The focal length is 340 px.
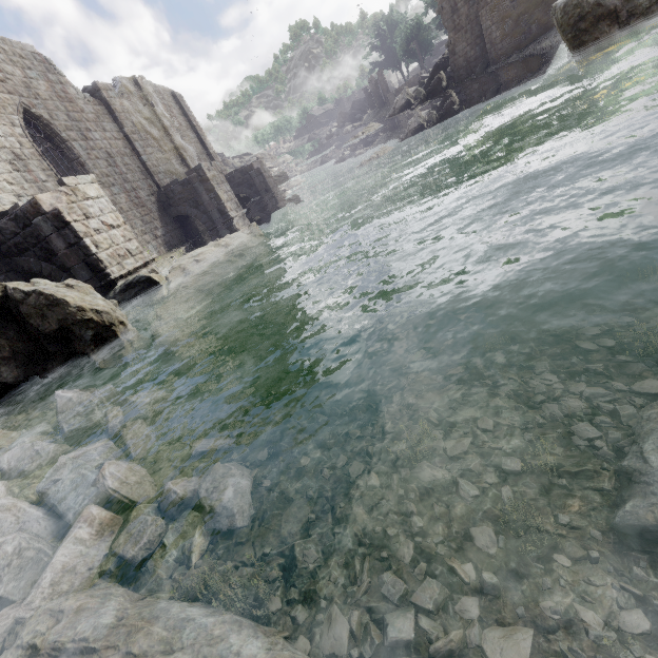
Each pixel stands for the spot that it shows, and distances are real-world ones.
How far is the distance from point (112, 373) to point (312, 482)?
4945mm

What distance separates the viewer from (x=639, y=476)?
1.96 m

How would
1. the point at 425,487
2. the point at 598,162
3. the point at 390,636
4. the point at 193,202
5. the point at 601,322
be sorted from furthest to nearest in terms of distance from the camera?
the point at 193,202 > the point at 598,162 > the point at 601,322 > the point at 425,487 > the point at 390,636

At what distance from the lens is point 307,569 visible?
228 centimetres

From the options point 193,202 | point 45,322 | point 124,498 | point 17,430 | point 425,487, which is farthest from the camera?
point 193,202

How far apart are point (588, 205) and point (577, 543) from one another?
19.8 feet

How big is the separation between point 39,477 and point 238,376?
2.39 meters

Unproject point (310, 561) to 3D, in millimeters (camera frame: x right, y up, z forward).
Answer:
(-128, -1605, 2325)

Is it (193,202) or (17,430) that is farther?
(193,202)

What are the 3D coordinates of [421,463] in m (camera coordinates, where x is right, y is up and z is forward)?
(0.73, -1.06, 2.68)

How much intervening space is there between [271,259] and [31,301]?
180 inches

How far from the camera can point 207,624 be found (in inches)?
77.9

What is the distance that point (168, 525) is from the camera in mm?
2824

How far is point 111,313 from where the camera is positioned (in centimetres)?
589

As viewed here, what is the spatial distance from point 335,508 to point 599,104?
14138 mm

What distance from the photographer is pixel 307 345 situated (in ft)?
16.2

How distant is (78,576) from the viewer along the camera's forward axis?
8.39 ft

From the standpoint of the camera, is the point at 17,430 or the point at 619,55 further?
the point at 619,55

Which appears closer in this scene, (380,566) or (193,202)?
(380,566)

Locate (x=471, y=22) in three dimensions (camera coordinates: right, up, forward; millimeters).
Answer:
(11264, 24178, 26769)

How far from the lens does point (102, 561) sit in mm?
2682

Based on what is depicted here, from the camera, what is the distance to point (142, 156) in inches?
728

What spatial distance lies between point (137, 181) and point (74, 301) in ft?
49.8
